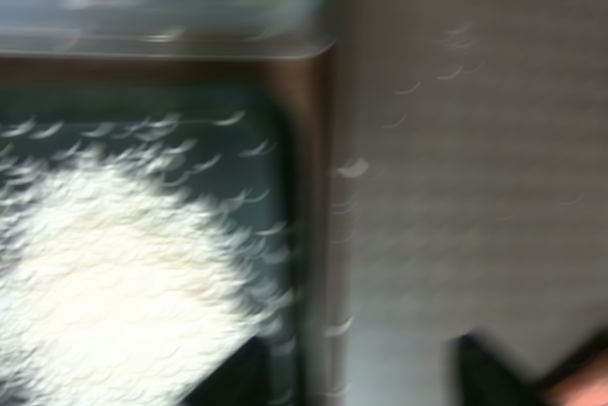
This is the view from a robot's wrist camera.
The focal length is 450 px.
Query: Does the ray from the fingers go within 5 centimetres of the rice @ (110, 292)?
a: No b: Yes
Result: a: No
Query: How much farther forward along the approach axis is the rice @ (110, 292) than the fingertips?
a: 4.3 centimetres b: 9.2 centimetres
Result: b: 9.2 centimetres
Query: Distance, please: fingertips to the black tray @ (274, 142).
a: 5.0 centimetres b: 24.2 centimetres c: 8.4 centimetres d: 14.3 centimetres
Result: d: 14.3 centimetres
